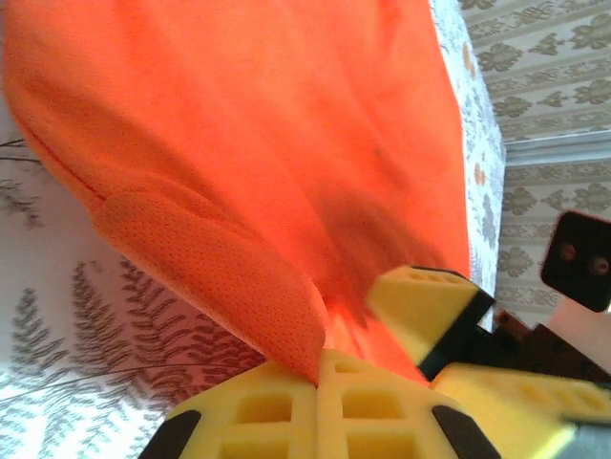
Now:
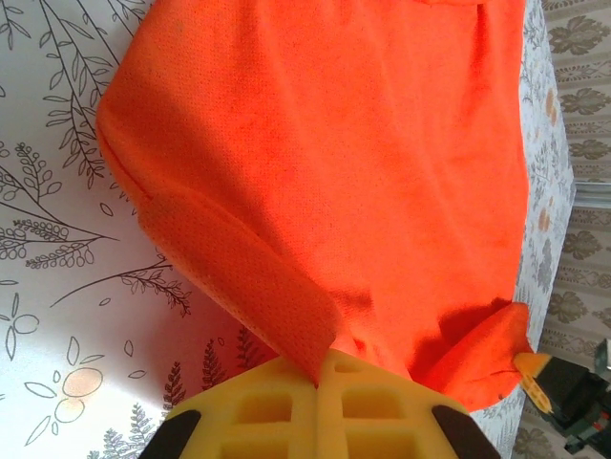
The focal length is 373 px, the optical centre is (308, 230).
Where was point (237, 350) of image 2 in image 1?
[122, 279]
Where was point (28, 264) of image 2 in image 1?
out of view
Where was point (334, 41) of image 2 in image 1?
out of view
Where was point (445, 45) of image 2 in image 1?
out of view
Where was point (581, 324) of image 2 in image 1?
[530, 275]
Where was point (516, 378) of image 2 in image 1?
hidden
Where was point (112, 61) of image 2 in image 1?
out of view
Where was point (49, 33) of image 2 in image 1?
out of view
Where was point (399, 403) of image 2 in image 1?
on the gripper
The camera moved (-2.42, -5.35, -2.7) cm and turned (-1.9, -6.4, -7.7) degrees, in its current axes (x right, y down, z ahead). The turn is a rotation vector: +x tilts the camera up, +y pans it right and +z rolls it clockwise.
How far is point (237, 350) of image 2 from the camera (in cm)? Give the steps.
Same point in image 1: (122, 279)
Lens distortion: small
Corrected for the turn = (122, 279) rotated by (1.9, 6.4, 7.7) degrees = (168, 243)
Parallax in y = 243 - 350 = -107 px
Pixels from centre = 243 - 230 = 13 px
Depth = (focal length · move down - pixels from centre · move ahead) / parallax = (373 · (-5.35) - 13 · (-2.7)) / (-107) = (-1995.55 - (-35.1)) / (-107) = -1960.45 / (-107) = 18.3 cm
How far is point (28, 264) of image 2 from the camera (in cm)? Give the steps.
Same point in image 1: out of view, so can't triangulate
Depth by eye ≈ 11.7 cm
